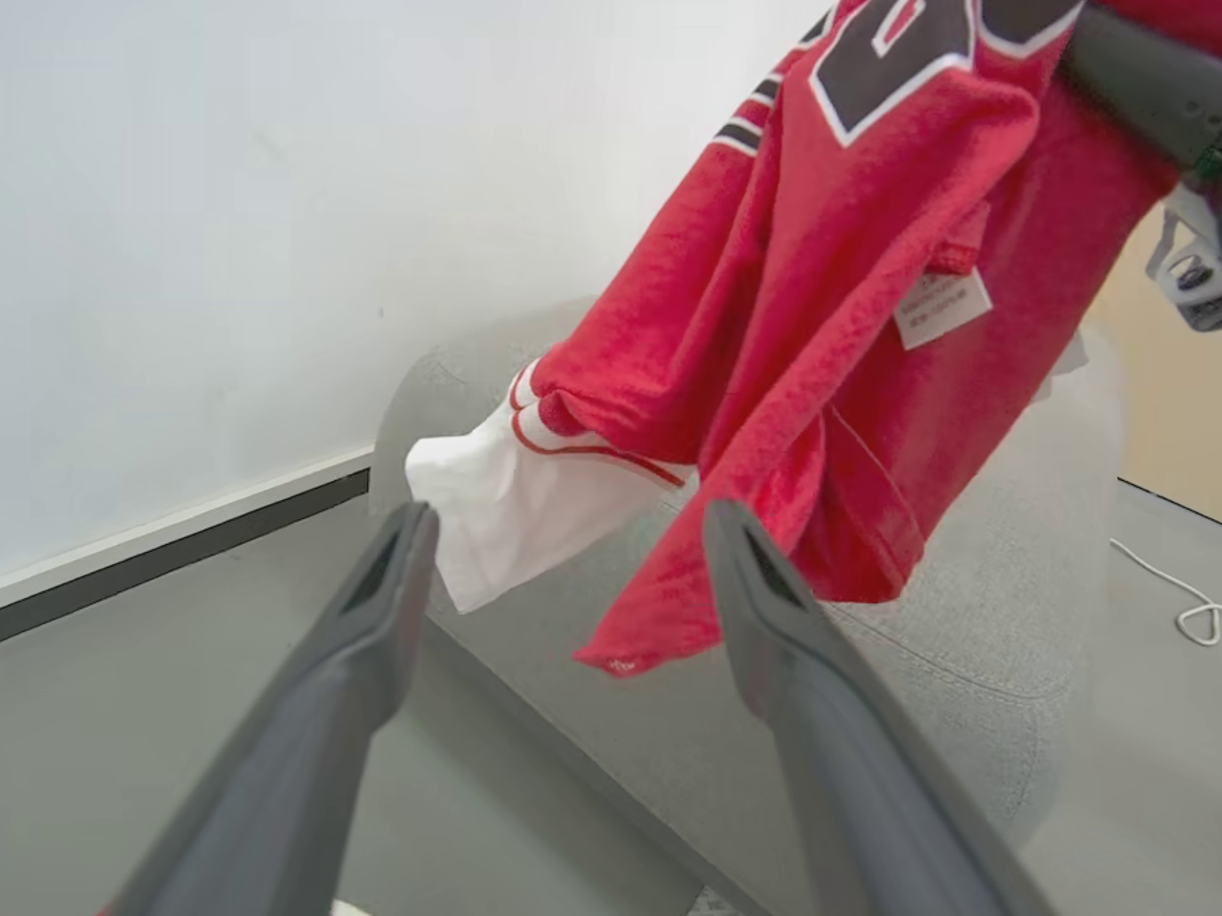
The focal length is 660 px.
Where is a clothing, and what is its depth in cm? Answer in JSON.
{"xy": [899, 170], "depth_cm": 14.9}
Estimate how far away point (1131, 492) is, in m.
1.369
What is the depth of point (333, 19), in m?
0.585
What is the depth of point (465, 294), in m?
0.876
